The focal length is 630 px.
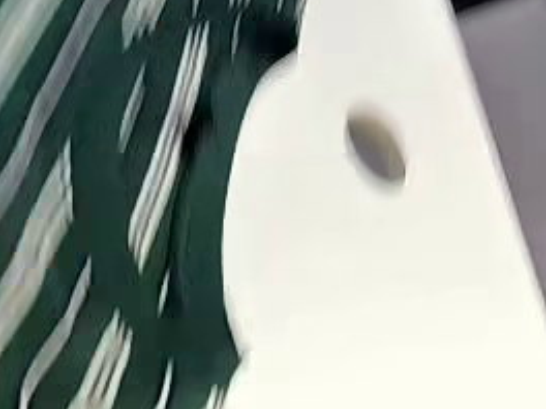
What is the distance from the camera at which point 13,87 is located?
21.5 centimetres

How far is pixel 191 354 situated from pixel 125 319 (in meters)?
0.03

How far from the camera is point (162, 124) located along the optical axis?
0.25 meters

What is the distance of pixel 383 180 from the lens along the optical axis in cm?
35.6

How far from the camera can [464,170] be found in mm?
413

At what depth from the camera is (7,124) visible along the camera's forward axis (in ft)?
0.69

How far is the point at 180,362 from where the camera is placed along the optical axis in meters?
0.23

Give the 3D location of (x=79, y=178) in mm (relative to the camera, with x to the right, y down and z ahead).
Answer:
(-68, -9, 222)

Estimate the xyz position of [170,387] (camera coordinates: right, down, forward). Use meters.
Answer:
(-0.036, 0.064, 0.224)

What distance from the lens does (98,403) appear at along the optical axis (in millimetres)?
205

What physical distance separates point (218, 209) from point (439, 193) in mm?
178

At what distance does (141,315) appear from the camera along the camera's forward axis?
22.4cm

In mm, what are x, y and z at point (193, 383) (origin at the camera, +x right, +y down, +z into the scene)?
(-29, 64, 231)

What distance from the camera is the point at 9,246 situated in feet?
0.65
